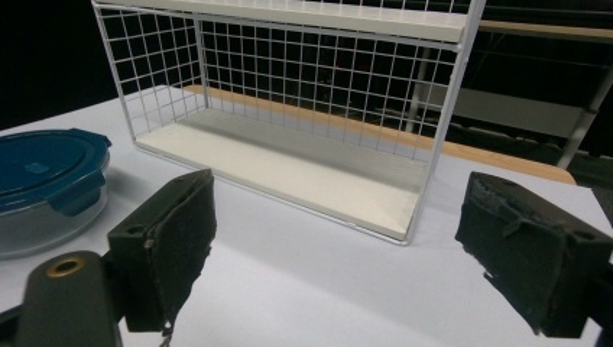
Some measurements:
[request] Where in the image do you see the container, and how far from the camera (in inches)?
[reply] (x=45, y=180), 10.4 inches
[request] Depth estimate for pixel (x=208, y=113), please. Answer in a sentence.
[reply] Pixel (x=208, y=113) lies at roughly 21.6 inches from the camera.
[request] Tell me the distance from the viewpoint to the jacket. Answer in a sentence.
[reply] I can't find the jacket in this picture.
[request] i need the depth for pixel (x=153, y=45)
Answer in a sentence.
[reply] In camera coordinates, pixel (x=153, y=45) has a depth of 33.7 inches.
